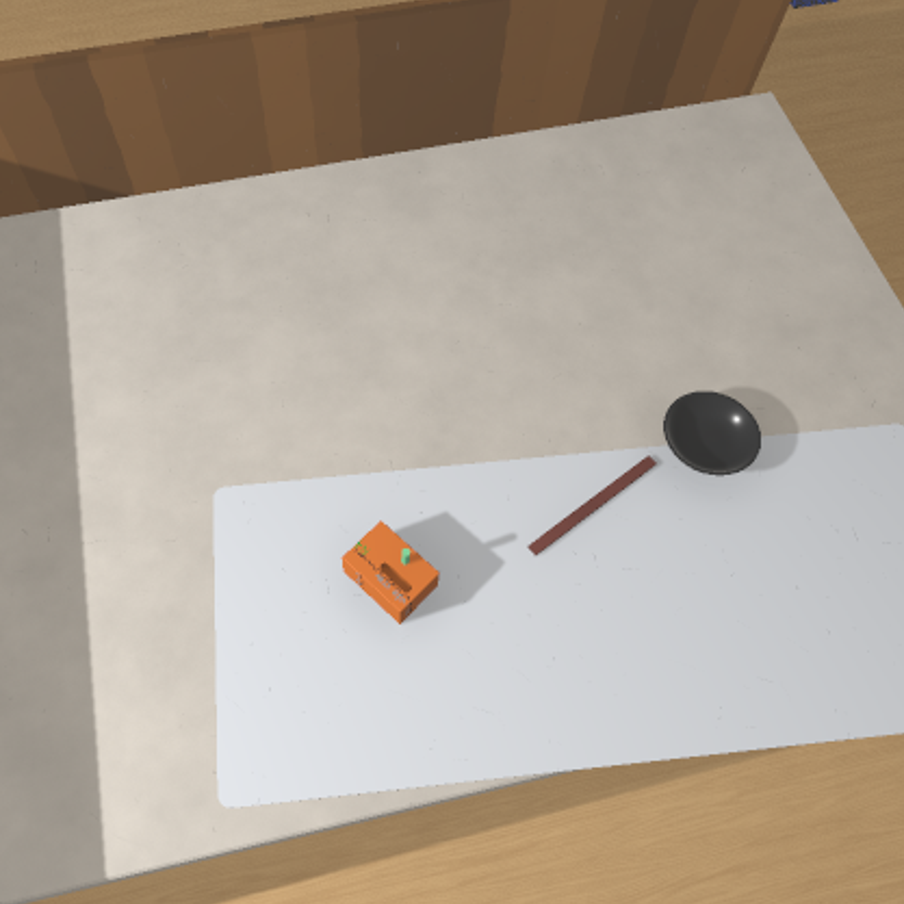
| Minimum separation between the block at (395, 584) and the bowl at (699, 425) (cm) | 24.3 |
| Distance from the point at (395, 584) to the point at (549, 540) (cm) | 14.4 |
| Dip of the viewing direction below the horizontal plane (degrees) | 62 |
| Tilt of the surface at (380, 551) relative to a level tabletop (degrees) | 1 |
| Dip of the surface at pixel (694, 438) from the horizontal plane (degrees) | 0 |
